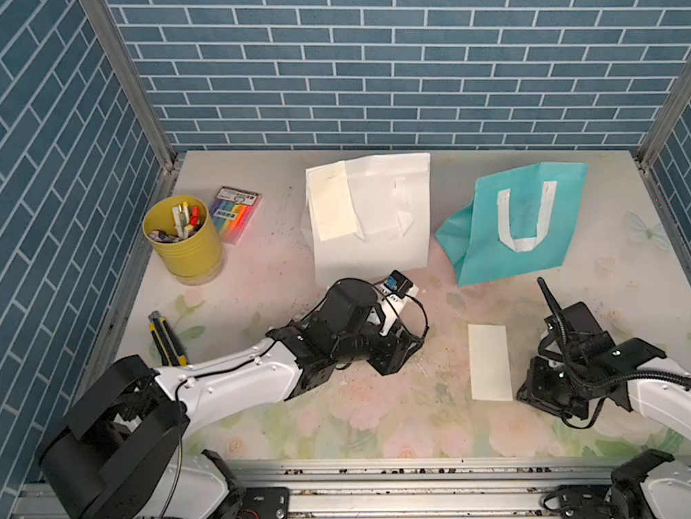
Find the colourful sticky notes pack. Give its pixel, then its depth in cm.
(232, 210), 111.0 cm
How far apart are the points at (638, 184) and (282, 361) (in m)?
0.966
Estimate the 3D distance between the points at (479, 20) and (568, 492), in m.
0.836
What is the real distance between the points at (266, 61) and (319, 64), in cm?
11.2
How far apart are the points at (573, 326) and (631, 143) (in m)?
0.733
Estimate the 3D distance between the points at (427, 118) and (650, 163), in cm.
58.6
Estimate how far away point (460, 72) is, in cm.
108.6
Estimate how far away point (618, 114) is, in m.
1.187
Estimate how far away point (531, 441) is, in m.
0.827
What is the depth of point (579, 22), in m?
0.997
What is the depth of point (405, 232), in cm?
96.2
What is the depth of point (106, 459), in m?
0.438
